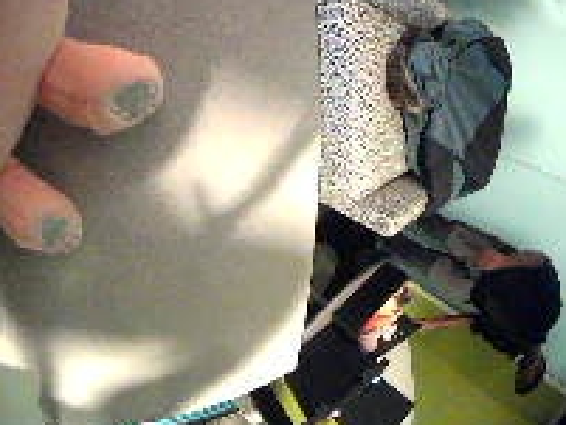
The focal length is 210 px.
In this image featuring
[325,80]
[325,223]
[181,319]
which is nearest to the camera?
[181,319]

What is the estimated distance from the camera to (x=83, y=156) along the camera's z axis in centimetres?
5.6

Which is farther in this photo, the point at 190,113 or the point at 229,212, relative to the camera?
the point at 229,212

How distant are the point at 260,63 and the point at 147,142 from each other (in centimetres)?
6.0

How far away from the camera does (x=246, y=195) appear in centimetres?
10.4

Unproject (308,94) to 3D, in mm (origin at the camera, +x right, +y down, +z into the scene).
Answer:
(15, -61, 100)

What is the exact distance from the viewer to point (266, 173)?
4.15 inches

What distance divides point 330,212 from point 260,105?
52.28 inches

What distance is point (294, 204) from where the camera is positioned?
0.407 feet

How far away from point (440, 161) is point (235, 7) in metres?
0.887

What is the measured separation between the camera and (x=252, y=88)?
8.4 centimetres

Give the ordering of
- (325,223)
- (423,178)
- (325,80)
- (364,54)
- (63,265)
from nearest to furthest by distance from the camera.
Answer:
(63,265) → (364,54) → (325,80) → (423,178) → (325,223)

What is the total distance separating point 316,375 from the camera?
2.366ft

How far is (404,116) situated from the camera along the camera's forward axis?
0.699 meters

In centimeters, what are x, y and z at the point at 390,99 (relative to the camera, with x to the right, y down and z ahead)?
(37.3, -36.4, 62.1)

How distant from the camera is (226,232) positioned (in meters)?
0.106

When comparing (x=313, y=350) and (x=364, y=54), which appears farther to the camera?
(x=313, y=350)

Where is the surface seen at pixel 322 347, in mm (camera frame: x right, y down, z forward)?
(181, 571, 824)

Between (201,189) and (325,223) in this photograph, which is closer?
(201,189)

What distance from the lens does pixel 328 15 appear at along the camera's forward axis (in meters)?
0.473

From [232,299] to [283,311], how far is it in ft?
0.174

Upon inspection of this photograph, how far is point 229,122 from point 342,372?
0.934 metres
